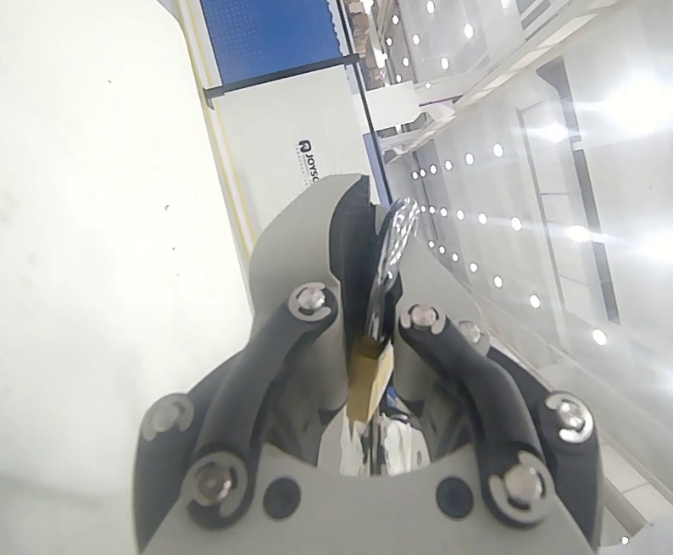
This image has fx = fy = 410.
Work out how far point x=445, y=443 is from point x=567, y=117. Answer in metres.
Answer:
About 5.5 m
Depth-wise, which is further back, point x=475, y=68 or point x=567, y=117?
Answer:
Point x=475, y=68
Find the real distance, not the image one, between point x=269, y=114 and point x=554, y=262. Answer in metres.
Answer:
About 4.5 m
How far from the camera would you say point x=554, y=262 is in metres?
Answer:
About 5.5 m
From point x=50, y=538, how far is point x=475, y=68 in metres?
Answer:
About 6.4 m
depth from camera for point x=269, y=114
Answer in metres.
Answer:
About 3.0 m
